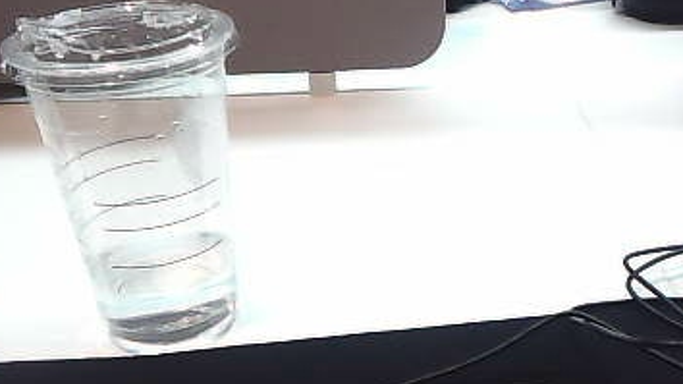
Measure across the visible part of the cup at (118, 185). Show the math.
Actual size ≈ 15.5 cm
Edges: (118, 4), (118, 344)
Size in the image = 344 - 4 = 340 px
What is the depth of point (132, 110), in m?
0.347
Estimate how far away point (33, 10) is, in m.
0.692
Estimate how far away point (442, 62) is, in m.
0.779
